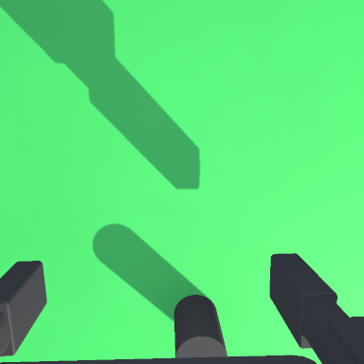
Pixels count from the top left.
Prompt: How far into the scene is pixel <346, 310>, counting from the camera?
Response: 147 mm

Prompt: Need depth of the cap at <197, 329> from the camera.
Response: 120 mm

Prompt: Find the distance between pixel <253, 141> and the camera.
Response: 129 mm

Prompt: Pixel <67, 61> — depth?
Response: 120 mm

